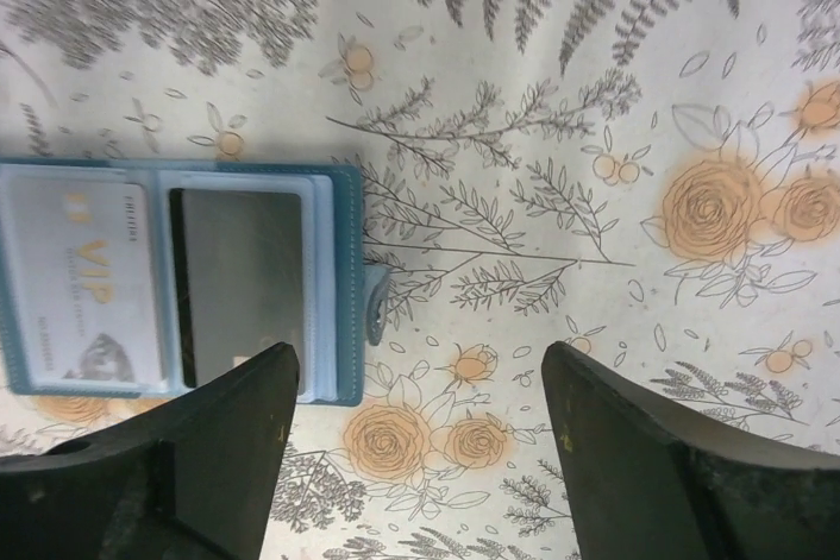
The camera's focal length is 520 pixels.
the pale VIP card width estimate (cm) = 6
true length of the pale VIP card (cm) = 8
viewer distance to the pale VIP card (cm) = 20
